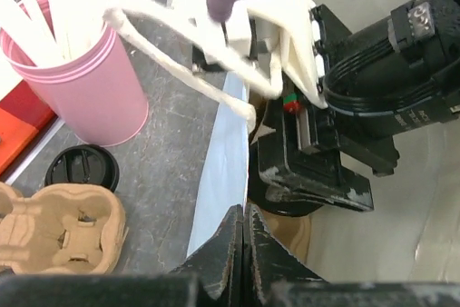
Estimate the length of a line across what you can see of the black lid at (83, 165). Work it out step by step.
Physical size ~ 8.1 cm
Edges: (51, 163), (118, 169)
Size in pixels = sqrt((118 - 51)**2 + (169 - 163)**2) = 67 px
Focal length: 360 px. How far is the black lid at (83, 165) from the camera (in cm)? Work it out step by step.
Distance from the camera = focal length * physical size / size in pixels = 360 * 8.1 / 67 = 43.5 cm
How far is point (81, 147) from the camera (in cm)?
43.7
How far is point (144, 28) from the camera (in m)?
0.544
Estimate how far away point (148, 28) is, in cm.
54.4
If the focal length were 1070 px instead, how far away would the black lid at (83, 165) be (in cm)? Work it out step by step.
Distance from the camera = focal length * physical size / size in pixels = 1070 * 8.1 / 67 = 129.4 cm
